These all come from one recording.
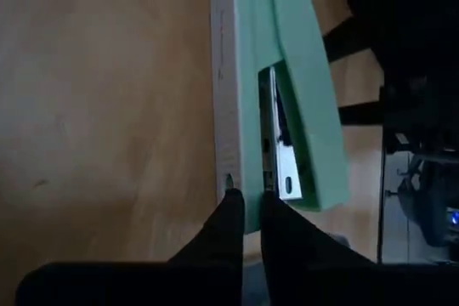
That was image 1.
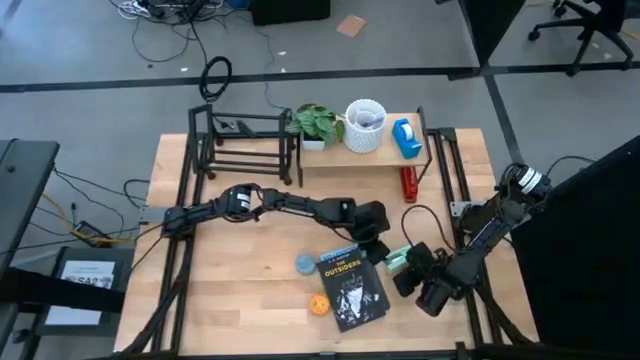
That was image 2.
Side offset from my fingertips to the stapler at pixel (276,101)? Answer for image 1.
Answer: right 0.013 m
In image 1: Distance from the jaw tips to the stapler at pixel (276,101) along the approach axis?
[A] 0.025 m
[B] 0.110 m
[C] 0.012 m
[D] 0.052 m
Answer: [A]
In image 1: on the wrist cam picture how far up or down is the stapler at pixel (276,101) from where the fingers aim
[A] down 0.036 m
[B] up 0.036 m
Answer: [B]
